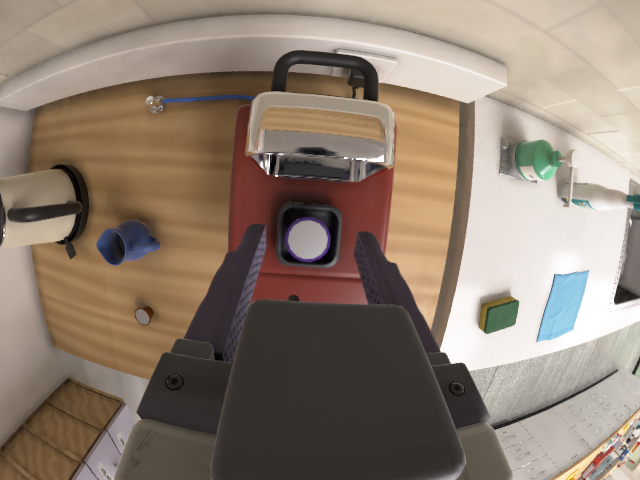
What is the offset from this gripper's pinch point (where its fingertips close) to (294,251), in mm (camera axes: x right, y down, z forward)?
(-17, 10, 72)

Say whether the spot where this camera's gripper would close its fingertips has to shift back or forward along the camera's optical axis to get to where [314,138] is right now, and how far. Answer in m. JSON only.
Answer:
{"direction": "back", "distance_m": 0.025}

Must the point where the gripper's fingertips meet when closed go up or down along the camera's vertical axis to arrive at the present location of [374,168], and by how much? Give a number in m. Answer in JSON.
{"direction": "up", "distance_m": 0.051}

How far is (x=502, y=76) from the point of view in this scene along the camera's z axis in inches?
11.63

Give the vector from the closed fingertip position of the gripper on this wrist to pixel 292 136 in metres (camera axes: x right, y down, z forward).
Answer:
(-0.010, -0.057, -0.026)

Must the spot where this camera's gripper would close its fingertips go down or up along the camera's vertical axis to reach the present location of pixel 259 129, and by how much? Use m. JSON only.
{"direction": "up", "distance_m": 0.062}

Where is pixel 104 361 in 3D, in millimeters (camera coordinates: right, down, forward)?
(-556, 313, 503)

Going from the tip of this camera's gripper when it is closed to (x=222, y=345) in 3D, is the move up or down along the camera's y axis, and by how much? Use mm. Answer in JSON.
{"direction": "down", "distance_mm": 32}

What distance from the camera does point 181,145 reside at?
0.431 metres

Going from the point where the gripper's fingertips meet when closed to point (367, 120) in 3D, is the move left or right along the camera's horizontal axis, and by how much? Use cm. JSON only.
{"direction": "right", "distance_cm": 3.3}

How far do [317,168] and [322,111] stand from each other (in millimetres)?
98

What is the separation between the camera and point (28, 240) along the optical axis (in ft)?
0.976

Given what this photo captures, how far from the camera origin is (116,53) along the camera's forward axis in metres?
0.256

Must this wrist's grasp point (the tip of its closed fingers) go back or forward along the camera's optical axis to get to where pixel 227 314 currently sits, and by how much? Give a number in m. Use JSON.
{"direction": "back", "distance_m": 0.080}

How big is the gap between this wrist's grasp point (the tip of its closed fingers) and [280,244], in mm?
92

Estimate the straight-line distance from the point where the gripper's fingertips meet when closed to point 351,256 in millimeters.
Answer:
118

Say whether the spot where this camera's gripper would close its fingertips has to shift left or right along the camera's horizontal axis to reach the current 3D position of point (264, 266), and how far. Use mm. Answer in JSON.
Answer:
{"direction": "left", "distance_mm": 51}

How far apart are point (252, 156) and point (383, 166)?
82mm

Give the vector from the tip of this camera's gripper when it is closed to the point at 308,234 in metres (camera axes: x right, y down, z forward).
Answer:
(-0.005, -0.005, 0.070)

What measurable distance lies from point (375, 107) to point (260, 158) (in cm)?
8.9
